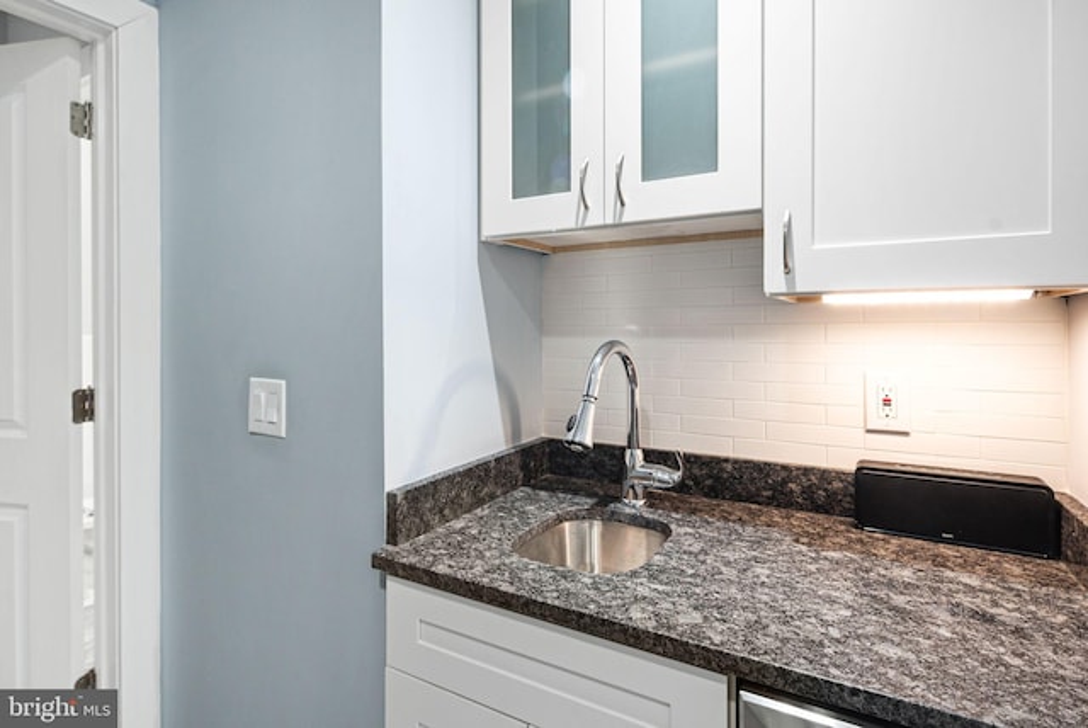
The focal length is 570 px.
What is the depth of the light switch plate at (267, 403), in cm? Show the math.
Edges: (267, 378), (266, 435)
True size ≈ 12.8 cm
Apparent size = sqrt((267 - 266)^2 + (435 - 378)^2) = 57 px
Distance from the camera = focal length * true size / apparent size = 570 * 12.8 / 57 = 128.0 cm
